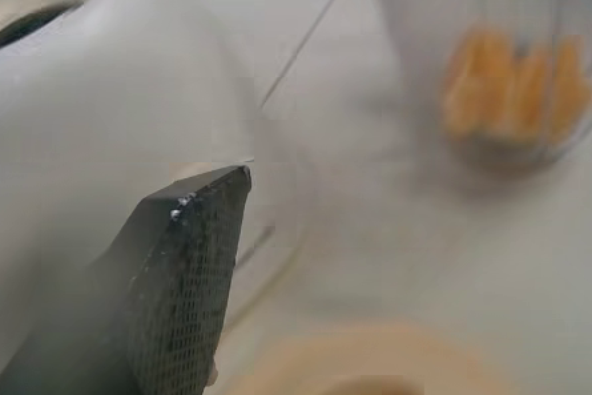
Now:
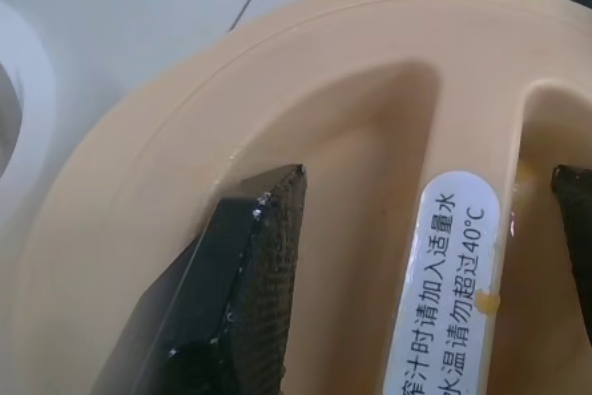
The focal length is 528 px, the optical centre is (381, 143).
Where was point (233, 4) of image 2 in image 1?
[296, 35]
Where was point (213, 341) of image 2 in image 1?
on the gripper
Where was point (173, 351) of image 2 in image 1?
on the gripper
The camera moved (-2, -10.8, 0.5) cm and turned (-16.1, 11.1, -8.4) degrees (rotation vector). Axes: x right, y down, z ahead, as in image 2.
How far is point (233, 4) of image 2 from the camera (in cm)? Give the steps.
Same point in image 1: (296, 35)
Lens distortion: small
Corrected for the turn = (296, 35) rotated by (16.1, -11.1, 8.4) degrees = (202, -167)
Shift in y = -167 - 4 = -171 px
Pixels from centre = -167 - 143 = -310 px
Depth = (focal length * move down - pixels from centre * move ahead) / shift = (528 * (-10.8) - (-310) * 0.5) / (-171) = (-5702.4 - (-155)) / (-171) = -5547.4 / (-171) = 32.4 cm
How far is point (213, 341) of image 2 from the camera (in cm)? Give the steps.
Same point in image 1: it moves with the camera, so can't triangulate
Depth by eye: about 5.8 cm
